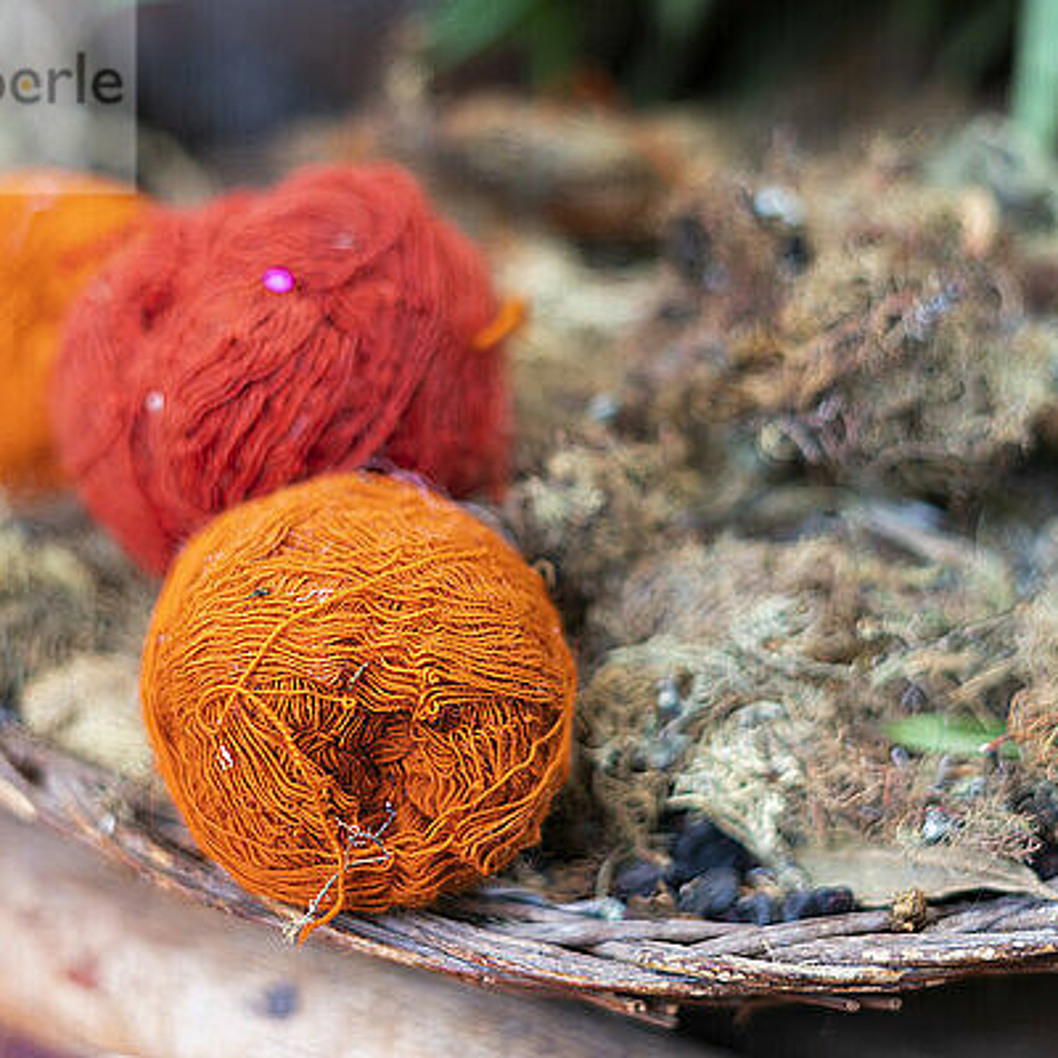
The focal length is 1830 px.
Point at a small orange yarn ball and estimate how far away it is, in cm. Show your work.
Pixel: (358, 696)
Edge pixels: (231, 511), (480, 876)
Apparent size = sqrt((480 - 231)^2 + (876 - 511)^2) = 442 px
Physical size ≈ 6.9 cm
Depth = focal length * physical size / apparent size = 1830 * 6.9 / 442 = 28.6 cm
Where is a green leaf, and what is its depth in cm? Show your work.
Pixel: (945, 733)
Edge pixels: (884, 728), (1014, 747)
Apparent size = sqrt((1014 - 884)^2 + (747 - 728)^2) = 131 px
Physical size ≈ 2.2 cm
Depth = focal length * physical size / apparent size = 1830 * 2.2 / 131 = 30.7 cm
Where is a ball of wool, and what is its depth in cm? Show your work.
Pixel: (281, 353)
Edge pixels: (59, 427), (488, 289)
Apparent size = sqrt((488 - 59)^2 + (427 - 289)^2) = 451 px
Physical size ≈ 7.9 cm
Depth = focal length * physical size / apparent size = 1830 * 7.9 / 451 = 32.1 cm
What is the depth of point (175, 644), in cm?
29.0
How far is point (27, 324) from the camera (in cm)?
37.6
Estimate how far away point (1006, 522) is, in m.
0.371
